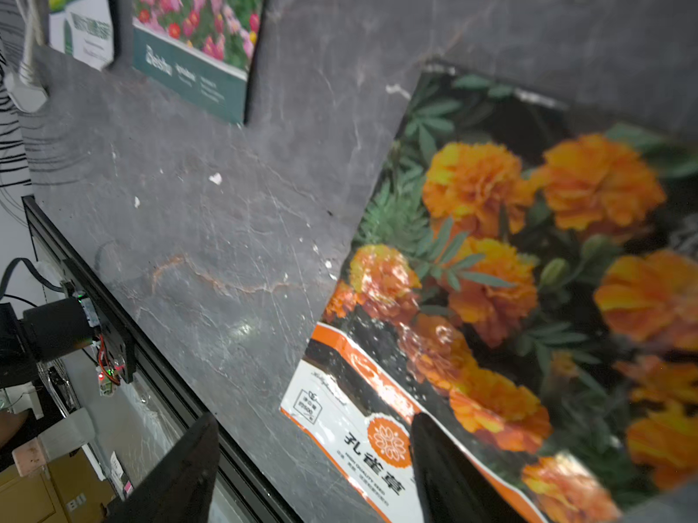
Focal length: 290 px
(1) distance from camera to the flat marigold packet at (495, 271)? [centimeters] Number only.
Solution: 10.0
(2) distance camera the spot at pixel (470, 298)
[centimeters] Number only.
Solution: 10.5
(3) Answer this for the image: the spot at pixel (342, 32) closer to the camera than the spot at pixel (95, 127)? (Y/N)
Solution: Y
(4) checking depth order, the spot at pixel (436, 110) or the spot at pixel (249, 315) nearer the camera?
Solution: spot at pixel (436, 110)
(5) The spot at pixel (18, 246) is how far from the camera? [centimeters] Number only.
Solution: 48.3
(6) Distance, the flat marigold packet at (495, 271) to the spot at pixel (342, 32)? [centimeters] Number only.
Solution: 9.6
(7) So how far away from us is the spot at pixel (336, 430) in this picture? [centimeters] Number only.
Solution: 15.7
